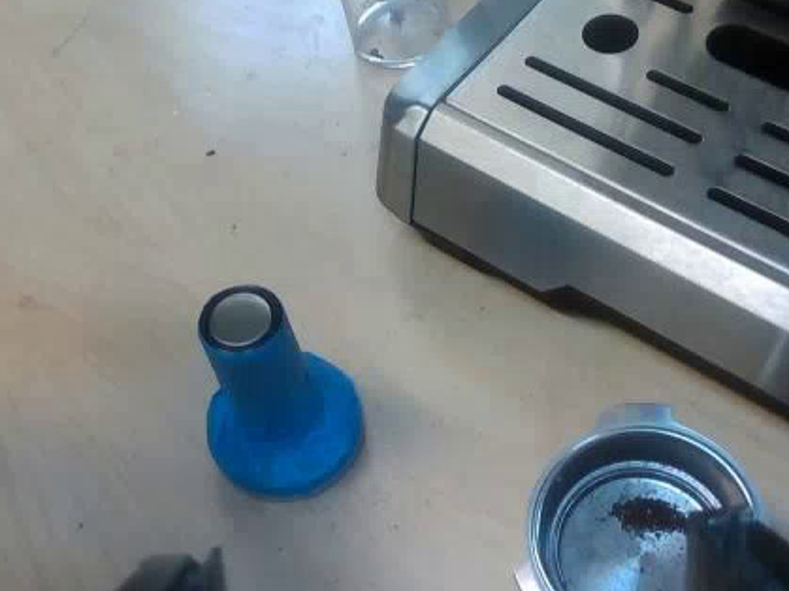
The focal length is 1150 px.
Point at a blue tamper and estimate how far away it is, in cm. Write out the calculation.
Position in the image: (273, 403)
Endpoints: (211, 395), (353, 383)
Span in the image = √((353 - 211)² + (395 - 383)²) = 143 px
Actual span ≈ 4.6 cm
Distance from the camera = focal length · actual span / span in the image = 1150 · 4.6 / 143 = 37.0 cm
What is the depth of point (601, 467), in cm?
30.3
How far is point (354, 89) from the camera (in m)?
0.465
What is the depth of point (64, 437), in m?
0.391
